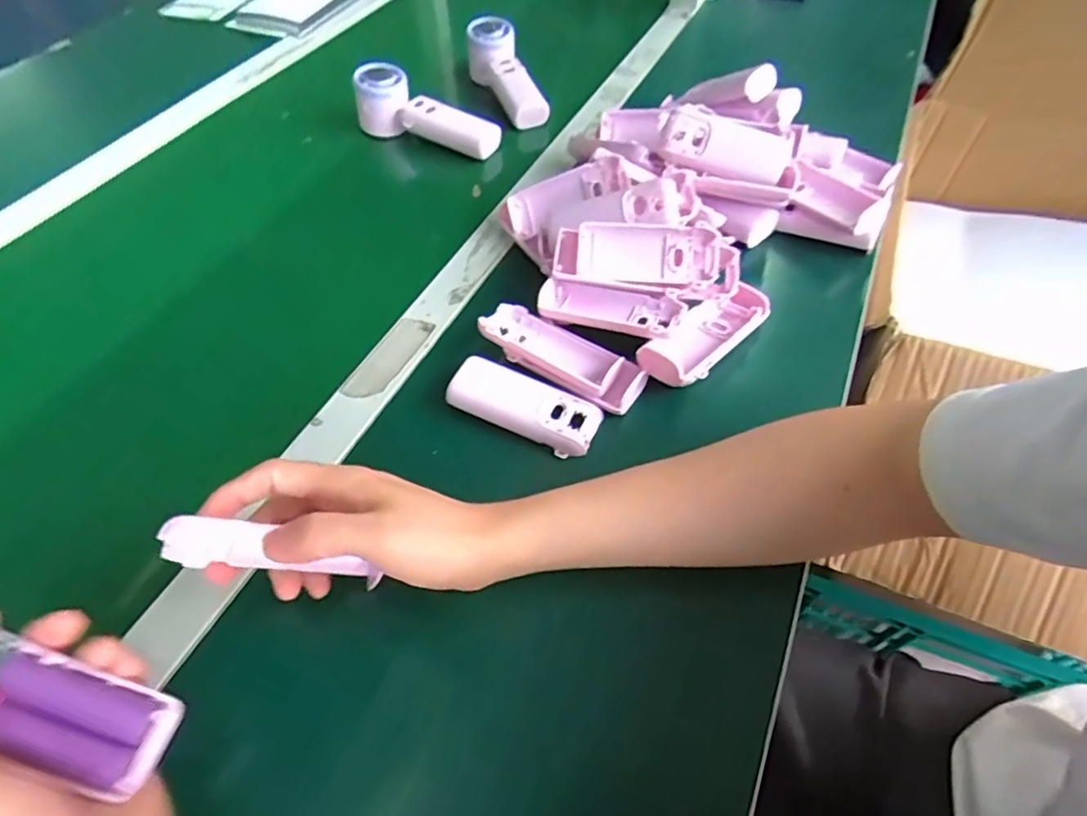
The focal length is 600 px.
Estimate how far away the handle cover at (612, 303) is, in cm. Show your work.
Edge pixels: (538, 292), (681, 318)
Actual size ≈ 11.0 cm
Size in pixels = √((681 − 538)² + (318 − 292)²) = 145 px
Distance from the camera = focal length × actual size ÷ size in pixels = 600 × 11.0 ÷ 145 = 45.5 cm
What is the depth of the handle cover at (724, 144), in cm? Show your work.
Edge pixels: (662, 128), (785, 169)
Actual size ≈ 11.2 cm
Size in pixels = √((785 − 662)² + (169 − 128)²) = 130 px
Distance from the camera = focal length × actual size ÷ size in pixels = 600 × 11.2 ÷ 130 = 51.7 cm
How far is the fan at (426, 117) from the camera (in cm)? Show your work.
Edge pixels: (354, 95), (500, 127)
Actual size ≈ 15.9 cm
Size in pixels = √((500 − 354)² + (127 − 95)²) = 149 px
Distance from the camera = focal length × actual size ÷ size in pixels = 600 × 15.9 ÷ 149 = 64.0 cm
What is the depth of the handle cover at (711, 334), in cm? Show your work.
Edge pixels: (652, 377), (764, 293)
Actual size ≈ 10.5 cm
Size in pixels = √((764 − 652)² + (377 − 293)²) = 140 px
Distance from the camera = focal length × actual size ÷ size in pixels = 600 × 10.5 ÷ 140 = 45.0 cm
